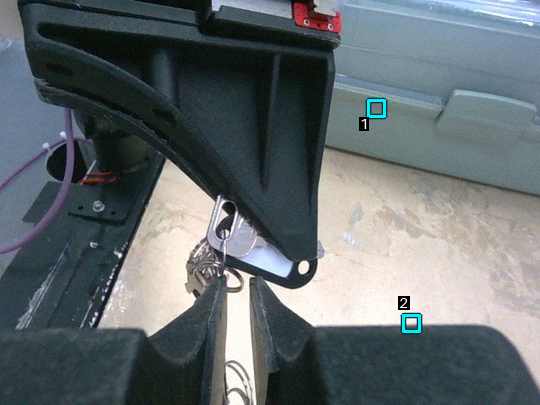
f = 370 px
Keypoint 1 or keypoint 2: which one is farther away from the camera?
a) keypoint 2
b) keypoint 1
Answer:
b
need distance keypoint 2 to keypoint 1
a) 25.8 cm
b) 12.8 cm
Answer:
a
